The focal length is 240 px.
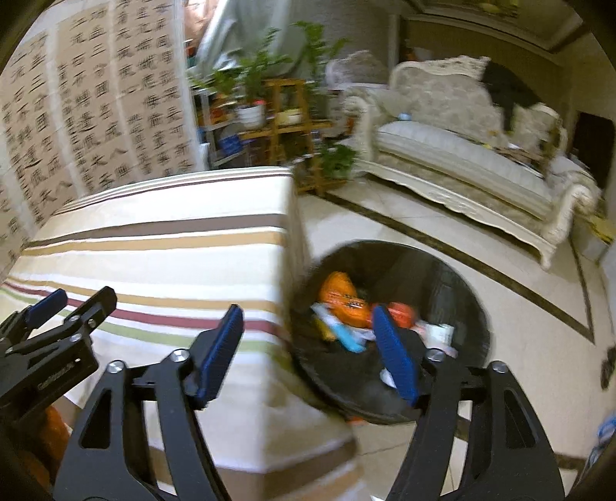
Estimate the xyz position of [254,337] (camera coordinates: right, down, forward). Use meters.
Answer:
(-0.044, 0.072, 0.181)

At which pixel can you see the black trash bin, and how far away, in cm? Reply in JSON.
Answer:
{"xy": [462, 278], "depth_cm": 30.7}

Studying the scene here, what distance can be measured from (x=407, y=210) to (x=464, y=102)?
1.082 m

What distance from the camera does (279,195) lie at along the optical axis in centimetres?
34.8

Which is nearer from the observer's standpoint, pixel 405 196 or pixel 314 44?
pixel 314 44

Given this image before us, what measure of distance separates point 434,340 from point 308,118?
1.239m

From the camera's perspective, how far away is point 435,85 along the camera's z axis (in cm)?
139.4

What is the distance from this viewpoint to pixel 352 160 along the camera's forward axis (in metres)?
1.425

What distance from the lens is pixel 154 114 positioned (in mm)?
770

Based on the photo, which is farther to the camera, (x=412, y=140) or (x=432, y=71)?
(x=432, y=71)

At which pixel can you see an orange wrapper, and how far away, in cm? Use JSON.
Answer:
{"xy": [341, 295], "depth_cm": 35.4}

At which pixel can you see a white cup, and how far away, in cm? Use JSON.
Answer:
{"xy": [439, 333], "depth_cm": 28.4}

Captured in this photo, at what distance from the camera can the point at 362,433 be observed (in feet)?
1.794

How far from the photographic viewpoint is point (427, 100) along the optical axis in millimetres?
1490

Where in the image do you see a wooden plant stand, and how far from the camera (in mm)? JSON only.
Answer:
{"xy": [285, 115], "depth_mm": 1137}

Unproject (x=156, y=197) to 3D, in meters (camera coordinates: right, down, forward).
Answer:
(-0.286, -0.096, 0.372)

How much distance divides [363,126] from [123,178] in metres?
1.445

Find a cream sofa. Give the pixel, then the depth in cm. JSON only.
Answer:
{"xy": [462, 165], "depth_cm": 110.2}

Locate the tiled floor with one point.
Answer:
(519, 308)

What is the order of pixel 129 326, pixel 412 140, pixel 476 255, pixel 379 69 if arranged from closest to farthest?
pixel 129 326 < pixel 476 255 < pixel 412 140 < pixel 379 69

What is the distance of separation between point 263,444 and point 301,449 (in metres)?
0.051

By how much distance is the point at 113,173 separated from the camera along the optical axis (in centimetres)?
74.0

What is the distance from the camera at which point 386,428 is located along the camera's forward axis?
55.1 centimetres
